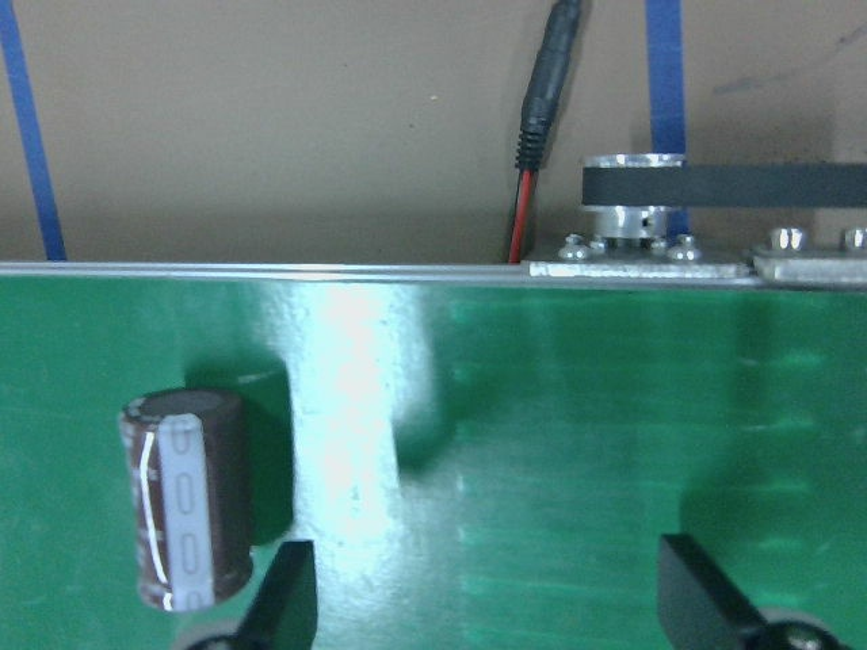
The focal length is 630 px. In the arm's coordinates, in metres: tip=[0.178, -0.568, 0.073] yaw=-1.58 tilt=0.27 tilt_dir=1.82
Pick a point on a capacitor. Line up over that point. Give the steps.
Capacitor: at (184, 439)
Spot straight below the gripper: (487, 547)
Gap right in the picture: about -0.072 m
Gap up in the picture: about 0.031 m
Picture right, in the arm's axes = (cos(yaw), sin(yaw)) = (cos(-1.58), sin(-1.58)) = (-0.009, -1.000)
Picture up, in the arm's axes = (-sin(yaw), cos(yaw)) = (1.000, -0.009)
Move = gap right * picture right + gap up * picture up = -0.072 * (-0.009, -1.000) + 0.031 * (1.000, -0.009) = (0.032, 0.072) m
Target = tip + move = (0.178, -0.568) + (0.032, 0.072) = (0.210, -0.496) m
Distance to move = sqrt(0.032^2 + 0.072^2) = 0.079 m
Already lined up (within 0.02 m)? 0.079 >= 0.02, so no
